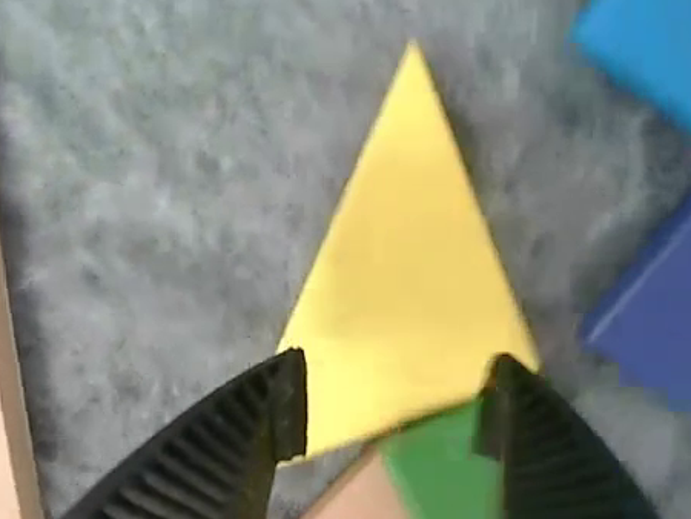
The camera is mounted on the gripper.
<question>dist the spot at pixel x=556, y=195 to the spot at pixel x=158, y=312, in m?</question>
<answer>0.084 meters</answer>
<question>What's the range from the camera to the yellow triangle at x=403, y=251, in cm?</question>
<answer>13.7 centimeters</answer>
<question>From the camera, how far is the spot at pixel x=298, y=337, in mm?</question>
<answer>143 millimeters</answer>
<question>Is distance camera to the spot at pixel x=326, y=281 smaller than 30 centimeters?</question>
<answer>Yes</answer>
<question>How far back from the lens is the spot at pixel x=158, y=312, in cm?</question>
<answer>14.4 centimeters</answer>
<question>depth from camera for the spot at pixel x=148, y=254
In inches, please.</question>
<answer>5.6 inches</answer>
